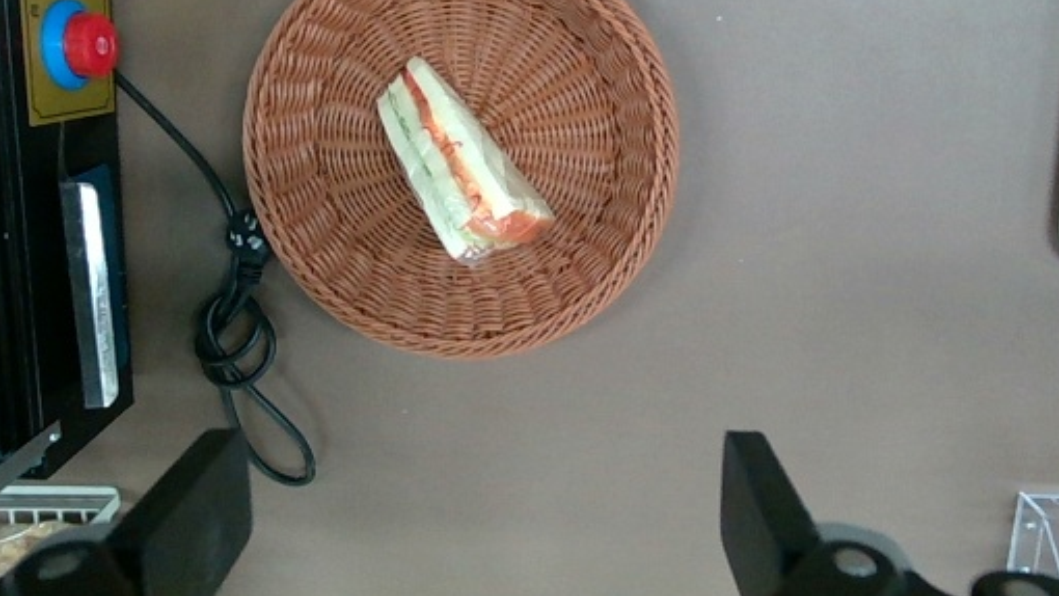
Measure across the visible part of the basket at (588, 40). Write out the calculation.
Physical size ≈ 29.2 cm
Opposite edges: (243, 142), (677, 142)
Apparent size = 677 - 243 = 434 px
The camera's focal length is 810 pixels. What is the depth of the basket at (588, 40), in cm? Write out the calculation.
Distance = focal length × physical size / apparent size = 810 × 29.2 / 434 = 54.5 cm
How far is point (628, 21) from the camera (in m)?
0.52
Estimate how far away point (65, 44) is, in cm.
49.8
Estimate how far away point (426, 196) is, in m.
0.50
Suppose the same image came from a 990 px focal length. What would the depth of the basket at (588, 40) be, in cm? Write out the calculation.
Distance = focal length × physical size / apparent size = 990 × 29.2 / 434 = 66.6 cm
